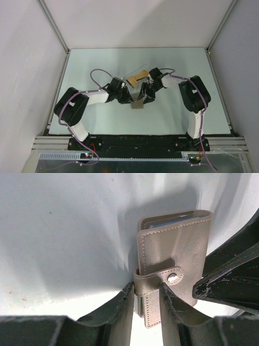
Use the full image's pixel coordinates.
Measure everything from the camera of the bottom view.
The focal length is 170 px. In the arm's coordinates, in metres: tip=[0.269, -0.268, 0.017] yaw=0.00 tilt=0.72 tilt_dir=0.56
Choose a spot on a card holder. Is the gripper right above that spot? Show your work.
Card holder: at (176, 249)
Where the gripper would land: (145, 286)
Offset right in the picture ≈ 0.028 m
Offset up in the picture ≈ 0.031 m
Picture right, in the arm's axes = (cos(yaw), sin(yaw)) = (cos(0.00), sin(0.00)) = (1.000, 0.000)
Picture up, in the arm's axes = (-sin(yaw), cos(yaw)) = (0.000, 1.000)
Move = offset right × picture right + offset up × picture up = 0.028 × (1.000, 0.000) + 0.031 × (0.000, 1.000) = (0.028, 0.031) m
Goal = tip + move = (0.269, -0.268) + (0.028, 0.031) = (0.297, -0.237) m
Distance to move = √(0.028² + 0.031²) = 0.042 m
Lined up (within 0.02 m)? 0.042 ≥ 0.02, so no
